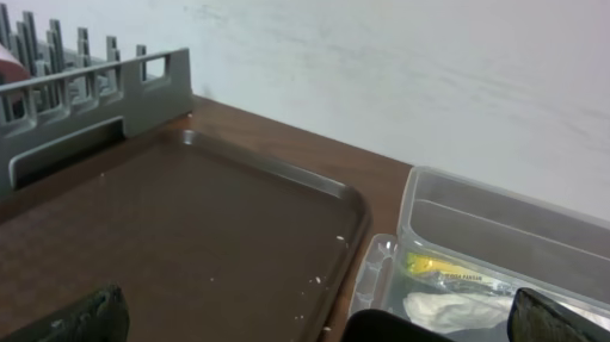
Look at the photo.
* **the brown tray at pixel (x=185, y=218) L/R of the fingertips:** Left
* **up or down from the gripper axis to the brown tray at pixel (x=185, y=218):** Down
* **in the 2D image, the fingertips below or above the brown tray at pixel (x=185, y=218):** Below
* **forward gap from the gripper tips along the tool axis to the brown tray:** 25.9 cm
